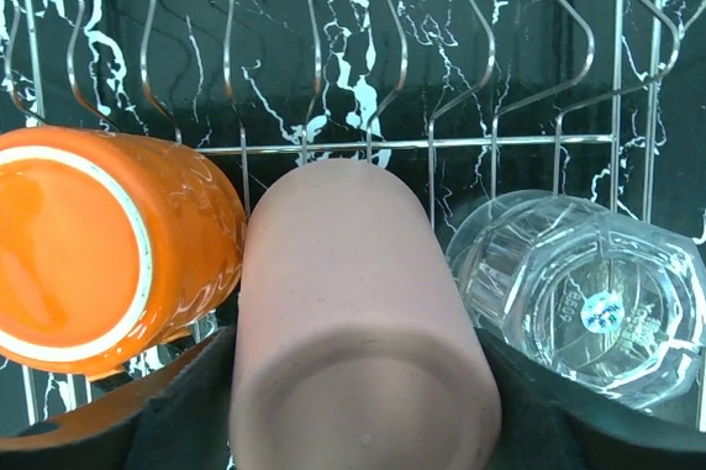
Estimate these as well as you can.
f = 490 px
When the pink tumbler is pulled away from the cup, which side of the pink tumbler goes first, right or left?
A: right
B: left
A
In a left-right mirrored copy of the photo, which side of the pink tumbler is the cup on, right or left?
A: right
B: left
A
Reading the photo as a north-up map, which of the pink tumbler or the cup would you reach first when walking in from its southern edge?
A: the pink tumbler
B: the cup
A
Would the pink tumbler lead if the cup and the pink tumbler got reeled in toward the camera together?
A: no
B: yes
B
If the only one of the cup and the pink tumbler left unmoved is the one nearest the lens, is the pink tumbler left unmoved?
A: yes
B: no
A
